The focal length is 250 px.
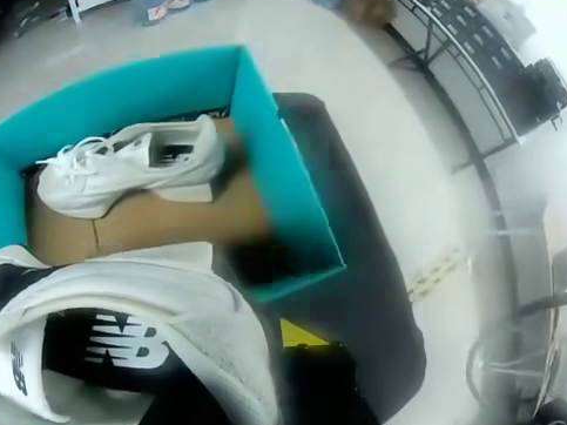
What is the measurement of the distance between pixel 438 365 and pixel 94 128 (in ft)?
6.925

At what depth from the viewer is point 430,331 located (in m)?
1.307

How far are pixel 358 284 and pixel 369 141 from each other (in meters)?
1.330

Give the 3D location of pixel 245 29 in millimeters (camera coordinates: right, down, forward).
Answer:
(-249, -1383, 1482)

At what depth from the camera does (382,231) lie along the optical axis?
426 mm

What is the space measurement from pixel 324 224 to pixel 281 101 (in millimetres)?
306

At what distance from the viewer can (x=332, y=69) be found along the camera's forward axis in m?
1.599

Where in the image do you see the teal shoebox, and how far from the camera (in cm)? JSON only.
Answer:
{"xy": [267, 144], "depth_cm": 28.4}

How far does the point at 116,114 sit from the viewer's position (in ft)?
0.885

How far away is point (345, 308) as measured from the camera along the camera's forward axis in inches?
14.46

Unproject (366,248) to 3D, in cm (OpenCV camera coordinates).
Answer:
(14.4, 6.0, 40.6)

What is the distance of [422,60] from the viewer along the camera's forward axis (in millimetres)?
1972

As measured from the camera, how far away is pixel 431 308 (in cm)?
134.8

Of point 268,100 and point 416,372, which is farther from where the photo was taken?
point 416,372

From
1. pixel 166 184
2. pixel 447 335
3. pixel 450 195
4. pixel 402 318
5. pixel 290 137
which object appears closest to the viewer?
pixel 290 137

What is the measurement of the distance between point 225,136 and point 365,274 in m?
0.321

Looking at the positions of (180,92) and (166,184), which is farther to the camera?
(180,92)

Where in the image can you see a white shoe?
[98,345]

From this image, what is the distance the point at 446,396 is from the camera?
123.6cm
